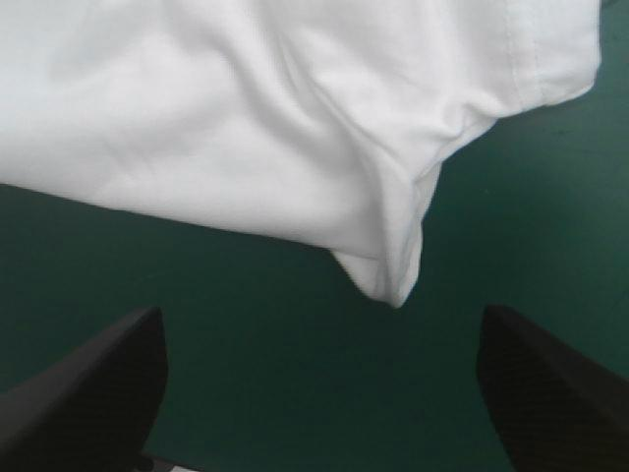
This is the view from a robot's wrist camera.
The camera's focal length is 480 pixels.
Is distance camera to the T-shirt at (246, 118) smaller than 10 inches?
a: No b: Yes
b: Yes
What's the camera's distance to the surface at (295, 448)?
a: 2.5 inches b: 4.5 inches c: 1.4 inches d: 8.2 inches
d: 8.2 inches
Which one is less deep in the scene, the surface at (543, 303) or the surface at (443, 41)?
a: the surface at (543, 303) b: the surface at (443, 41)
b: the surface at (443, 41)
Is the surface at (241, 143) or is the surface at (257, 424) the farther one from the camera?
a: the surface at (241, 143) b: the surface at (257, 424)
b: the surface at (257, 424)
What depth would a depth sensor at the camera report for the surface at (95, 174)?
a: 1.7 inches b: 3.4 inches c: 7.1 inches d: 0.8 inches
c: 7.1 inches
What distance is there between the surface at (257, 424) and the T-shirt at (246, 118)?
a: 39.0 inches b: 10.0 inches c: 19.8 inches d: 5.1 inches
d: 5.1 inches
